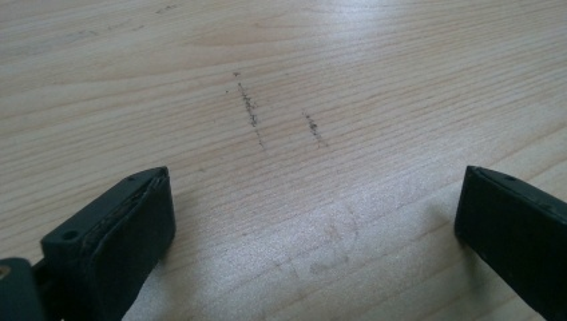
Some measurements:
From the camera's point of view, is the point at (209,174) or the point at (258,58) farther away?
Answer: the point at (258,58)
From the camera's point of view, is the point at (499,174) or the point at (379,197) farther away?
Answer: the point at (379,197)
From the camera's point of view, is the point at (218,131) or the point at (16,32) farther away?
Answer: the point at (16,32)
